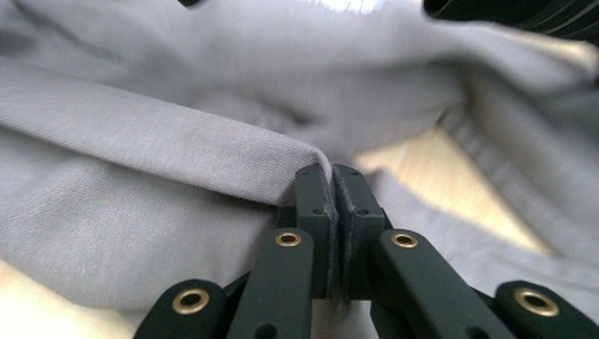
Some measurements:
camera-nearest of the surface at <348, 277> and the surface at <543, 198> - The surface at <348, 277>.
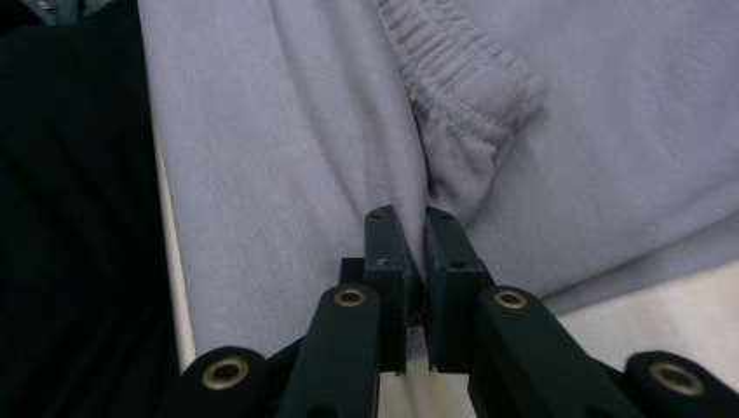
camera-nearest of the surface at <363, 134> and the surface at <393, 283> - The surface at <393, 283>.
